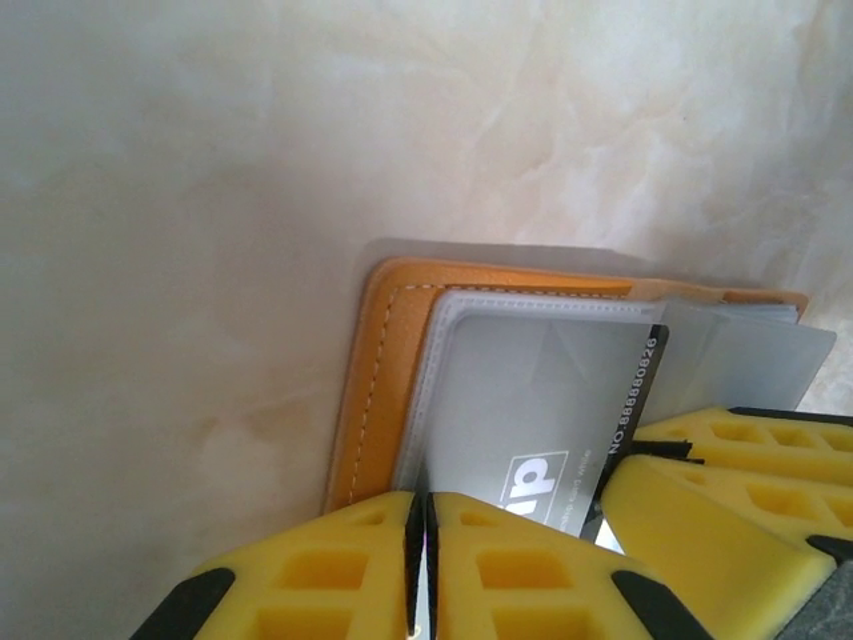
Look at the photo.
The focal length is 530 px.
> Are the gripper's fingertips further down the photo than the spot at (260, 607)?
No.
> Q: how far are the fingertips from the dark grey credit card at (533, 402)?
Roughly 2.9 centimeters.
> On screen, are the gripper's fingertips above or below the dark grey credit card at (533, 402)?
Below.
